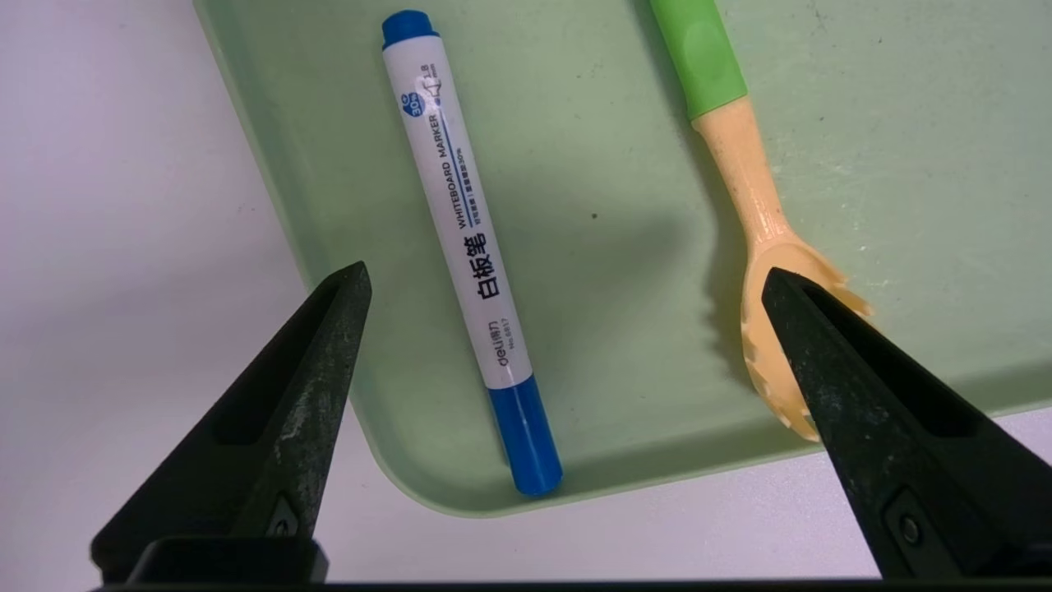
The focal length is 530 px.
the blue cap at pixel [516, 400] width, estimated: 15 mm
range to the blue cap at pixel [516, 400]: 162 mm
